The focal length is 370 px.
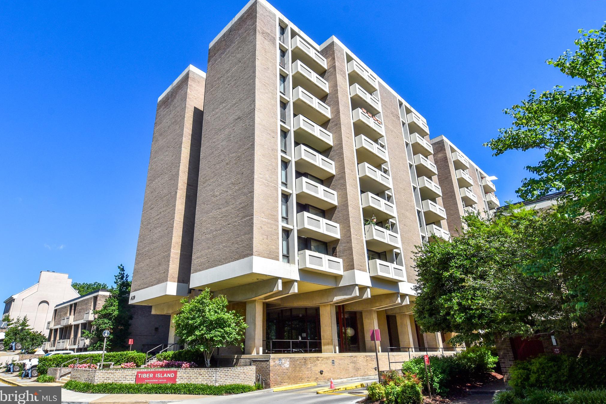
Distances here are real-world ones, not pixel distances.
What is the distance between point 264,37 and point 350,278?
21257 millimetres

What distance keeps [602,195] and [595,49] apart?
6749mm

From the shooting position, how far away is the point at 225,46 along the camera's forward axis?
1354 inches

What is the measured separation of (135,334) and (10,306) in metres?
48.7

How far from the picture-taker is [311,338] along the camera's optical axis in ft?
104

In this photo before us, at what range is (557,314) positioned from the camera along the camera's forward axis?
1524cm

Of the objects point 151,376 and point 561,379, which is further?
point 151,376

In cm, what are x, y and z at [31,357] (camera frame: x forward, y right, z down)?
(3437, -2550, 1461)

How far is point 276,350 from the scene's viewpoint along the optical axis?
26989 millimetres

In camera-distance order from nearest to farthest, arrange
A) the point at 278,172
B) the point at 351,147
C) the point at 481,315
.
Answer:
1. the point at 481,315
2. the point at 278,172
3. the point at 351,147

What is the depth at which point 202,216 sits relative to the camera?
96.5ft

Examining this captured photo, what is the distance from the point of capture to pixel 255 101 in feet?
92.8

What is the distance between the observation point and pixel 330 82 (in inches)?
1426

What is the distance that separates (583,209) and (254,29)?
26.8 meters

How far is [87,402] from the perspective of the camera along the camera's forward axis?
1777 cm

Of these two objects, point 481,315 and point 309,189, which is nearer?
point 481,315

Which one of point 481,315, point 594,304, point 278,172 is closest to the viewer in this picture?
point 594,304

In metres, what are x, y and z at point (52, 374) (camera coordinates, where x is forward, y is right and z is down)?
(26.94, -18.44, 12.72)

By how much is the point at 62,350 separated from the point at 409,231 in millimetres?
49591

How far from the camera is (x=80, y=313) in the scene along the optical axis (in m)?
49.2

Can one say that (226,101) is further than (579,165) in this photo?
Yes

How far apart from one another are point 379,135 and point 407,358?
21.8m

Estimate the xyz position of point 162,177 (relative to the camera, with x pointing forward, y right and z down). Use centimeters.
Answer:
(3636, -1393, -239)
